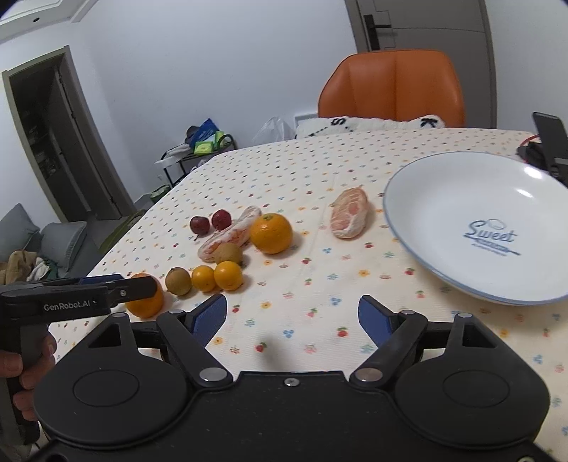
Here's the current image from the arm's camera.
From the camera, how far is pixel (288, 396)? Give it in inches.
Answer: Around 2.0 in.
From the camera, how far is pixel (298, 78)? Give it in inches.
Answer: Around 58.3 in.
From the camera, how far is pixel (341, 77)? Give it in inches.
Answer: Around 28.9 in.
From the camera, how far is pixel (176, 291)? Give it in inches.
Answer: Around 8.8 in.
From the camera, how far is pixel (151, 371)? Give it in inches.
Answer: Around 2.0 in.
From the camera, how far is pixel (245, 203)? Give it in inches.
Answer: Around 13.5 in.
